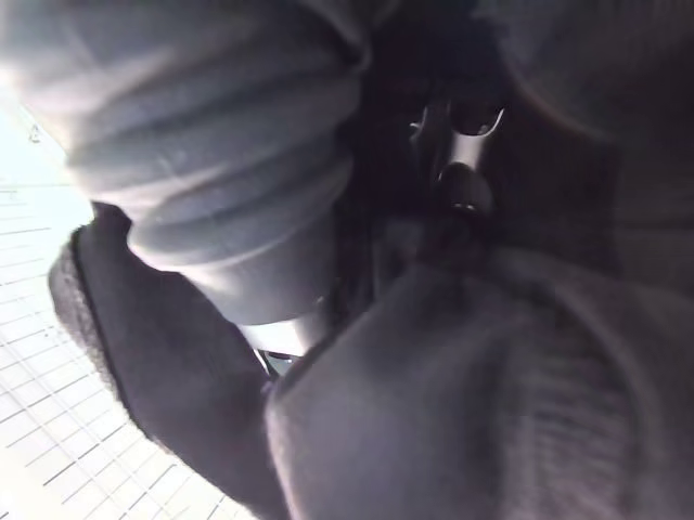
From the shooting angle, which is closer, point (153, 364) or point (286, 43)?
point (286, 43)

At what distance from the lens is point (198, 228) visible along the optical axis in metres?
0.05

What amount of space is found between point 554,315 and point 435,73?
6.0 centimetres

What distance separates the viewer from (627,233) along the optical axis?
0.206 feet

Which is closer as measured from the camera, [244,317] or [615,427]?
[615,427]

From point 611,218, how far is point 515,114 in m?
0.04

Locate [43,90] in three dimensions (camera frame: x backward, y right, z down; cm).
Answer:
(-4.0, -3.7, -2.3)

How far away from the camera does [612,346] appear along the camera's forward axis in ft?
0.20

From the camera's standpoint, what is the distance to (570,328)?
6.4 centimetres

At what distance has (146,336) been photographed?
0.07 meters

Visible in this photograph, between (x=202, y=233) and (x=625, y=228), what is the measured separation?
78 millimetres

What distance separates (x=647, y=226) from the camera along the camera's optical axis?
0.06 meters

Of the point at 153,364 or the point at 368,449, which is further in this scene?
the point at 153,364

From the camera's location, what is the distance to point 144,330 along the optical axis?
0.07 meters

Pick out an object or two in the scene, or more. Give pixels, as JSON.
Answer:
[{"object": "fabric", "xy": [488, 380]}]

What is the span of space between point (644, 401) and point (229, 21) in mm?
80

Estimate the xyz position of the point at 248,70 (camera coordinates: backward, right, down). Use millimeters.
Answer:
(-44, -12, -27)

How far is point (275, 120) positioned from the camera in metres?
0.05
